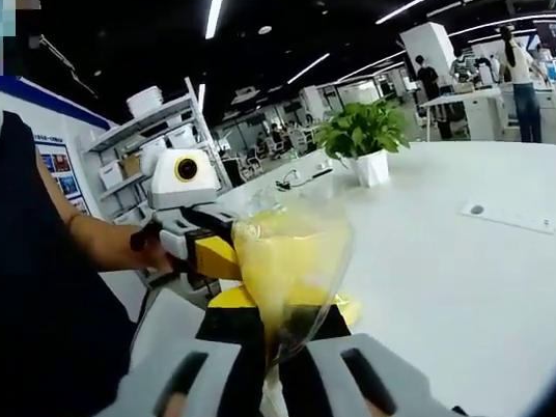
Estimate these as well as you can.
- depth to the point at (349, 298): 14.7 in
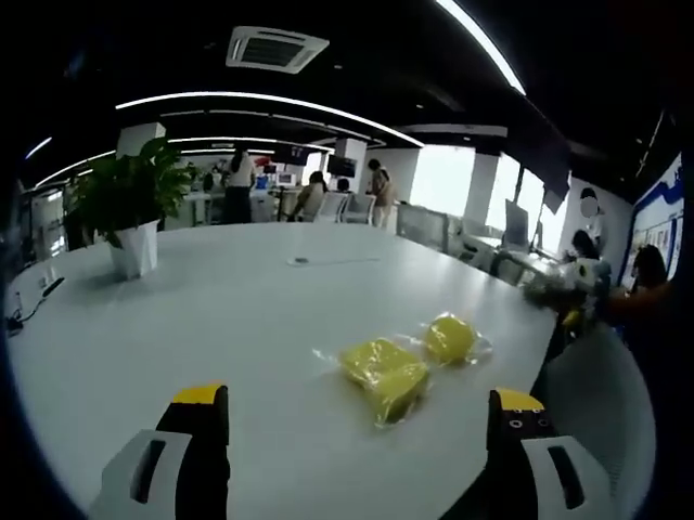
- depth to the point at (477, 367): 12.2 in
